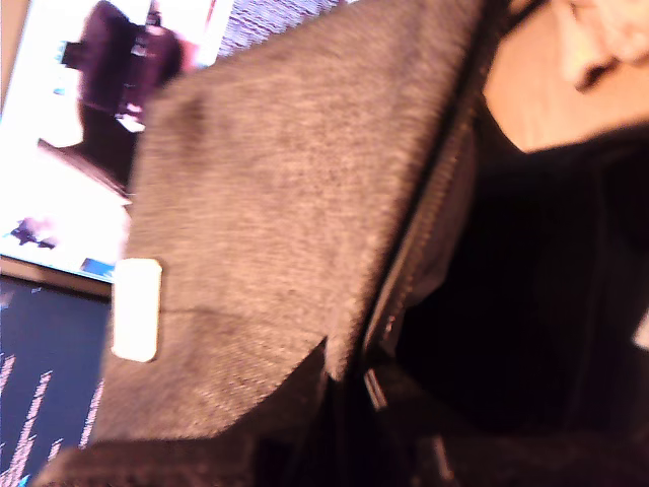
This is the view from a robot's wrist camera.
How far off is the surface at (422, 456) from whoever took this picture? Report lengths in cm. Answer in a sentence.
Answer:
The distance between the camera and the surface at (422, 456) comes out to 6.5 cm.
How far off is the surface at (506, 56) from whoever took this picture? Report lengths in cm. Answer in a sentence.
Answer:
The distance between the camera and the surface at (506, 56) comes out to 46.2 cm.
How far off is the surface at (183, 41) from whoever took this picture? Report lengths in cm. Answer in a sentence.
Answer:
The distance between the camera and the surface at (183, 41) comes out to 48.2 cm.
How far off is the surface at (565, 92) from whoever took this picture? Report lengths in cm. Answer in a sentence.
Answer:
The distance between the camera and the surface at (565, 92) comes out to 38.2 cm.
